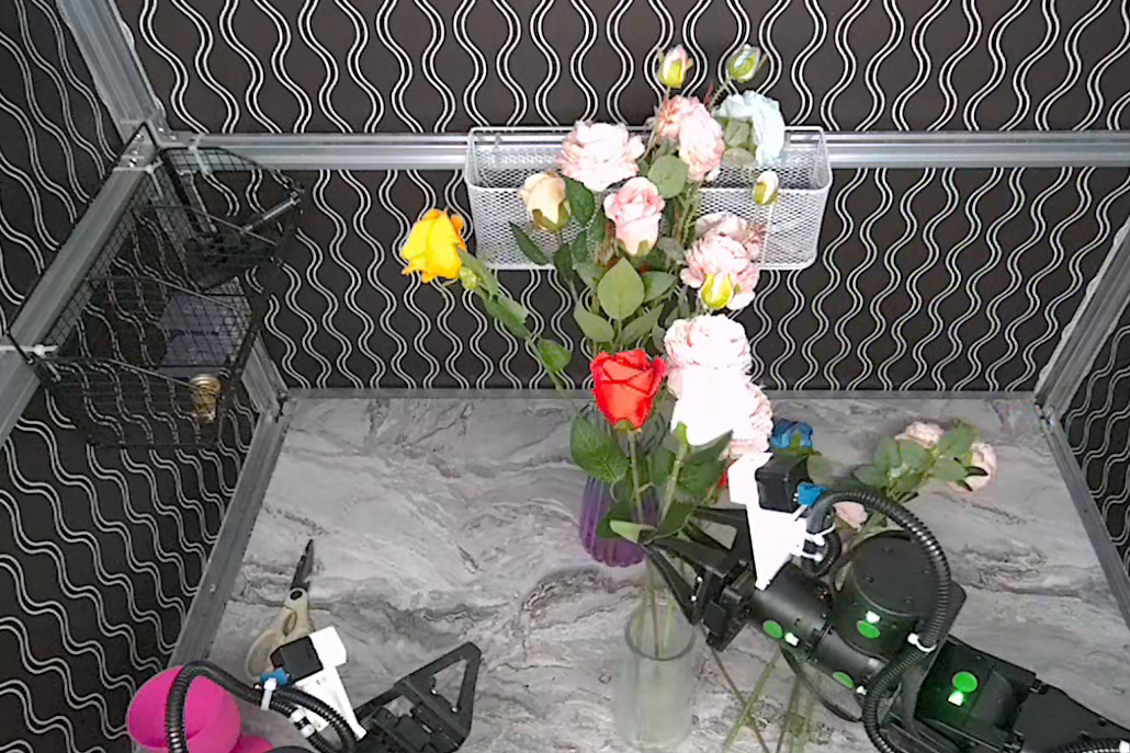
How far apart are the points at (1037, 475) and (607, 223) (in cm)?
74.5
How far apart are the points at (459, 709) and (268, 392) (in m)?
0.780
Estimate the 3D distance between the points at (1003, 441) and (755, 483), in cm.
77.5
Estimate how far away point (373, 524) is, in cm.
107.8
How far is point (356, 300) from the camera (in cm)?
114.2
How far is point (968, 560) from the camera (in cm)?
104.2
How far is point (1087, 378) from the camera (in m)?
1.186
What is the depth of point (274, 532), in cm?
106.8
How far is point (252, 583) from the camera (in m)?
1.019
